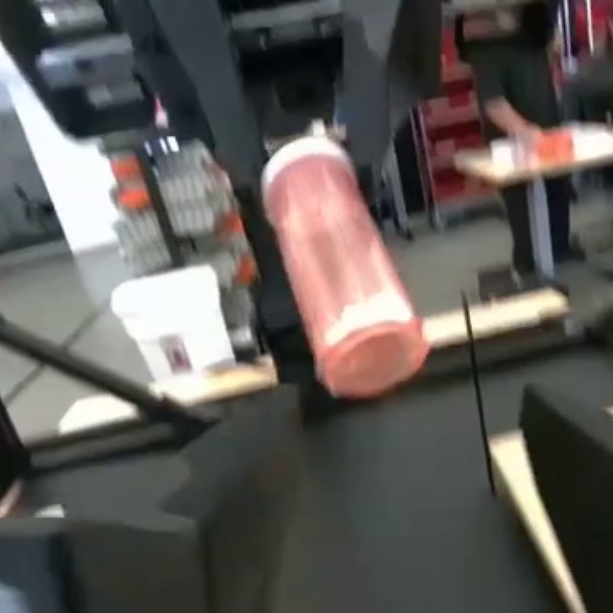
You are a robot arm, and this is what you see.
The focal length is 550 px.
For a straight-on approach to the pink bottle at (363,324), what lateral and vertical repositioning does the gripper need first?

0.9 cm left; 1.2 cm up

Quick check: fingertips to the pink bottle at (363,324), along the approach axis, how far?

1.1 cm

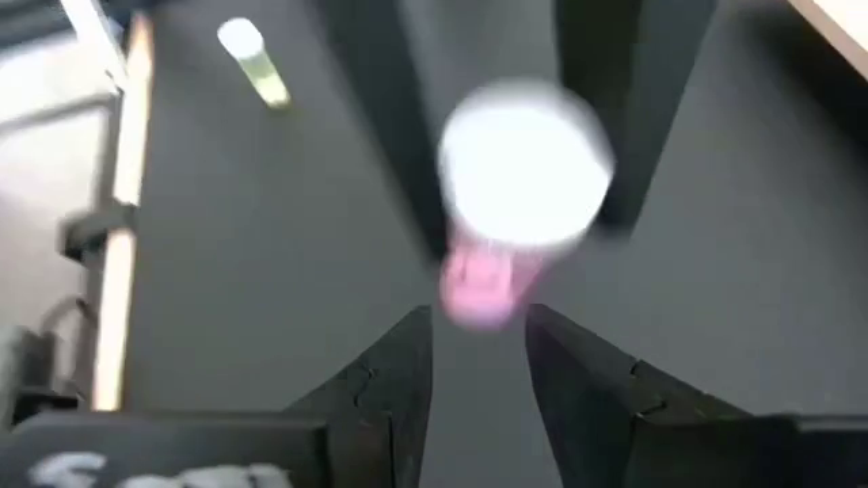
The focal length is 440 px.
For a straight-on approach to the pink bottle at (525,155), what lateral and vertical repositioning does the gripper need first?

0.4 cm right; 4.5 cm up

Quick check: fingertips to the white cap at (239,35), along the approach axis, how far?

26.0 cm

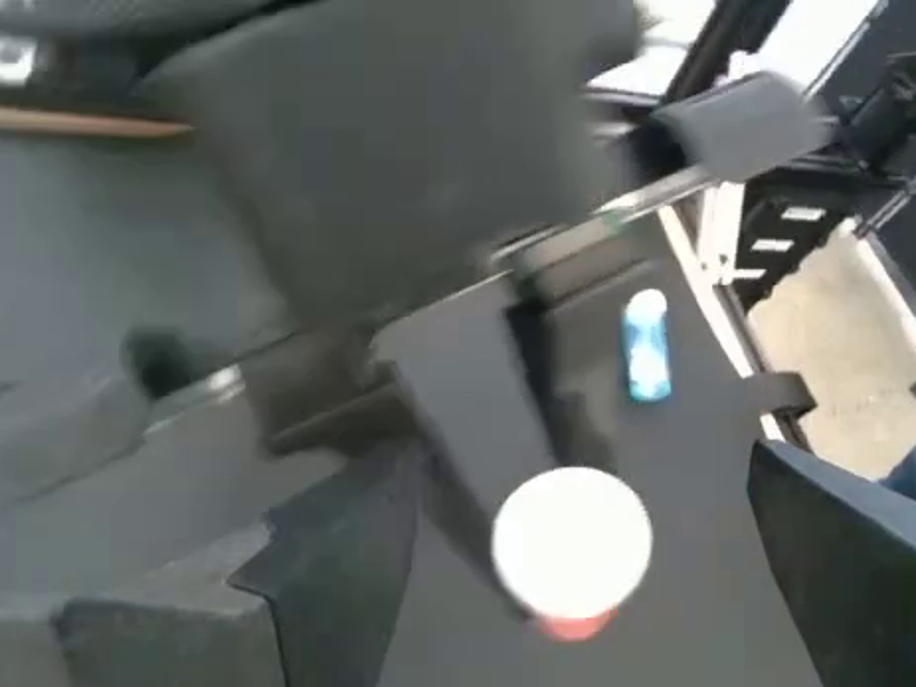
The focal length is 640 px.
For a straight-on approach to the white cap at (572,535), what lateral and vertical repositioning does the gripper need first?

0.2 cm left; 1.5 cm down

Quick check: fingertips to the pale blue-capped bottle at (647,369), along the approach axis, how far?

25.5 cm

